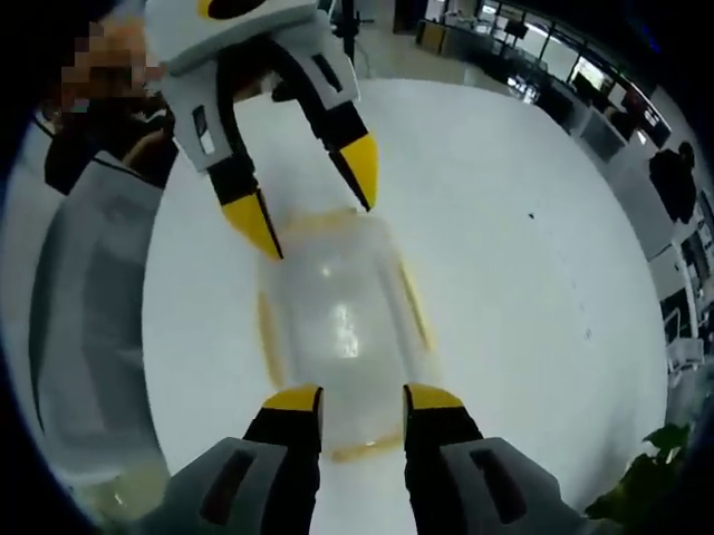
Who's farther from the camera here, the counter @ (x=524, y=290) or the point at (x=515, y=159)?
The point at (x=515, y=159)
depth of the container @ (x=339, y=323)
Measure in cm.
22.6 centimeters
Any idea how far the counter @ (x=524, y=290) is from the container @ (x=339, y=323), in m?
0.232 meters
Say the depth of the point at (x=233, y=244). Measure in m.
0.255 meters
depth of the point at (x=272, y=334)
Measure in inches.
8.6 inches
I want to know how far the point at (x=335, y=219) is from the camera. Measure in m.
0.273 meters
